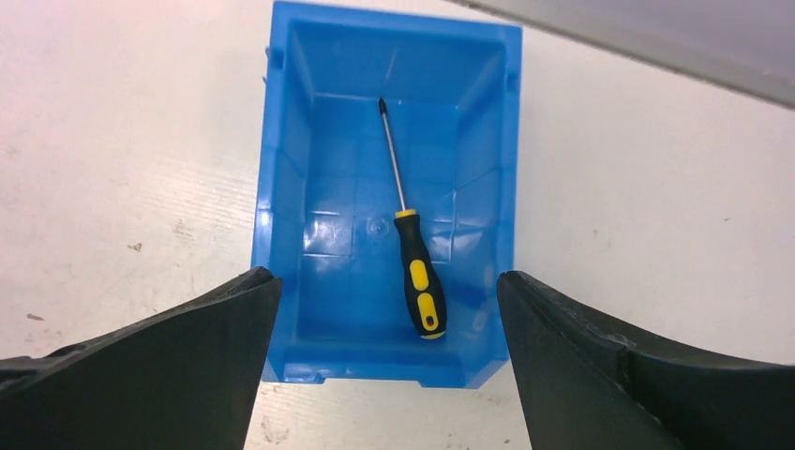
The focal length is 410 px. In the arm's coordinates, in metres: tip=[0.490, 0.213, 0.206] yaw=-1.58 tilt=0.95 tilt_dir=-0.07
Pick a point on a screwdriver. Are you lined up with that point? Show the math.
Screwdriver: pixel (421, 280)
Going straight down, the gripper lands at: (370, 264)
Error right in the picture ≈ 0.039 m
Error up in the picture ≈ -0.012 m
Picture right, in the arm's axes = (cos(yaw), sin(yaw)) = (cos(-1.58), sin(-1.58)) = (-0.009, -1.000)
Picture up, in the arm's axes = (-sin(yaw), cos(yaw)) = (1.000, -0.009)
Move = error right × picture right + error up × picture up = 0.039 × (-0.009, -1.000) + (-0.012) × (1.000, -0.009) = (-0.012, -0.039) m
Goal = tip + move = (0.490, 0.213) + (-0.012, -0.039) = (0.478, 0.174) m
Length of the move = √((-0.012)² + (-0.039)²) = 0.041 m
Lined up (within 0.02 m)? 0.041 ≥ 0.02, so no
